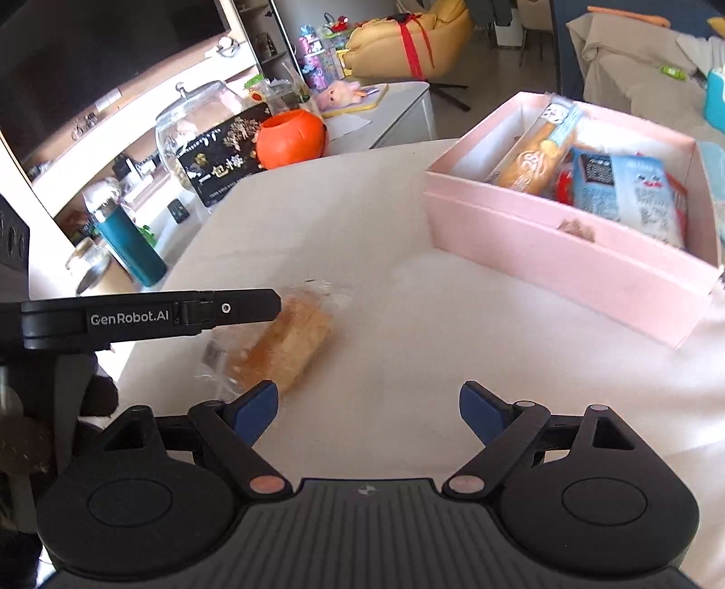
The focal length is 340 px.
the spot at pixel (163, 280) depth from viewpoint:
571mm
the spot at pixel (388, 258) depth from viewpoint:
262mm
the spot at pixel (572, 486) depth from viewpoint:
49mm
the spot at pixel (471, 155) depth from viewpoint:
244mm
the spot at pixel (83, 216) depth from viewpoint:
1292mm
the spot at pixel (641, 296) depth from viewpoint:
145mm
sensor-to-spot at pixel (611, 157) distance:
205mm
